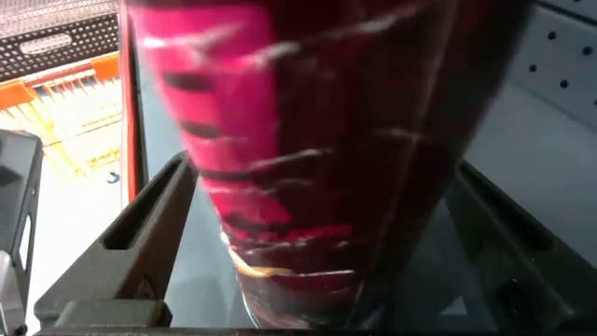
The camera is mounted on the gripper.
**Let me know the depth of the spot at pixel column 511, row 309. Roughly is fine.**
about 3 inches

**the depth at the spot at pixel column 533, row 144? Roughly is fine.**
about 9 inches

**Depth of the spot at pixel column 554, row 268 from the viewer? Roughly is fine.**
about 3 inches

**Compared with the spot at pixel column 148, row 274, is the spot at pixel column 536, row 33 farther from the camera?**
yes

**which of the spot at pixel column 129, row 224 and the spot at pixel column 139, row 83 does the camera see from farther away**
the spot at pixel column 139, row 83

**Can you estimate how far the spot at pixel column 536, row 33 is from the spot at pixel column 148, row 274? Roughly is fine.**
about 12 inches

